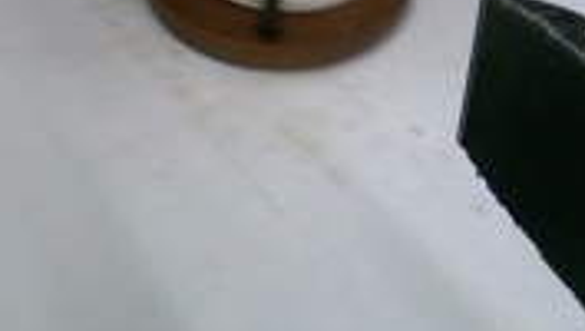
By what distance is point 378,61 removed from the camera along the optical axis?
0.861 ft

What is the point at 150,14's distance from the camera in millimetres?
264

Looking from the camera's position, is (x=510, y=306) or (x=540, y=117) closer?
(x=540, y=117)

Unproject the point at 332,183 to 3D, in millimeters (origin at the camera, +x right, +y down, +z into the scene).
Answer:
(11, 5, 229)

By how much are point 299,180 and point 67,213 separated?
0.071 meters

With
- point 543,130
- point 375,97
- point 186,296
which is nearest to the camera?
point 543,130

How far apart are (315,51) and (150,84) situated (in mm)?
58

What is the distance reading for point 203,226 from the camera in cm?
21.4

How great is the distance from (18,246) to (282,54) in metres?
0.108

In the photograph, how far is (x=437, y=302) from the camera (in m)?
0.211

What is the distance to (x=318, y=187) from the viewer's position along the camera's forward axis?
0.228m

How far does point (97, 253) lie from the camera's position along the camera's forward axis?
20.4 cm

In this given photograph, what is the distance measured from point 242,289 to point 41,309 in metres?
0.055

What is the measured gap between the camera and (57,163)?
0.220 meters

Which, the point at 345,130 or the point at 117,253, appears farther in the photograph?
the point at 345,130

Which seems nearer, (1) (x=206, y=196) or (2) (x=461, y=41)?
(1) (x=206, y=196)

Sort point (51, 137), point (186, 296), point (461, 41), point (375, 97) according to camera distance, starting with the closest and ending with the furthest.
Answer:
point (186, 296), point (51, 137), point (375, 97), point (461, 41)

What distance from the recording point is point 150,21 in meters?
0.262

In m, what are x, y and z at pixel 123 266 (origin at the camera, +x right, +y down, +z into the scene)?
(-0.048, 0.029, 0.203)

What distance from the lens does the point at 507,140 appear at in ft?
0.356

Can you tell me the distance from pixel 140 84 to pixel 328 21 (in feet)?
0.229

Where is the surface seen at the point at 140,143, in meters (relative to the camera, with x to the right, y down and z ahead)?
(-0.049, -0.007, 0.229)

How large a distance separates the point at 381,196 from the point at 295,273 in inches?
1.50
